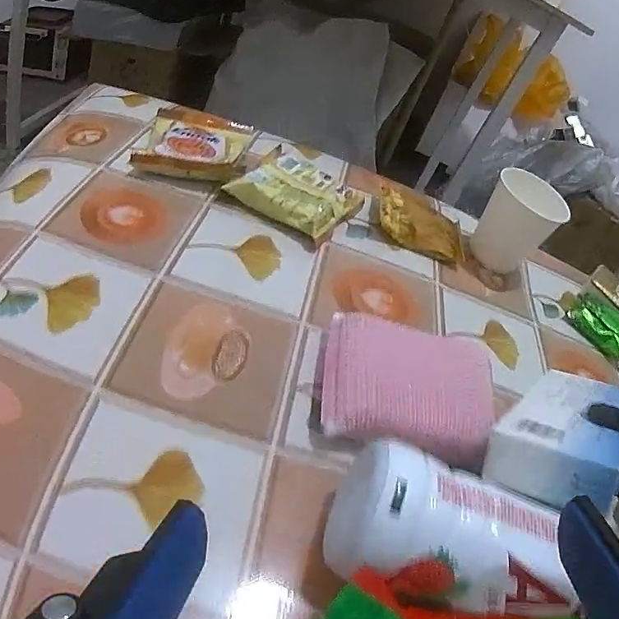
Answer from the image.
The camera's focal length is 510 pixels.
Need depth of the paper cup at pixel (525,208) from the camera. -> Depth: 40.0 cm.
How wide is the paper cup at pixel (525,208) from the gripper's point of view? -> Something like 6.0 cm.
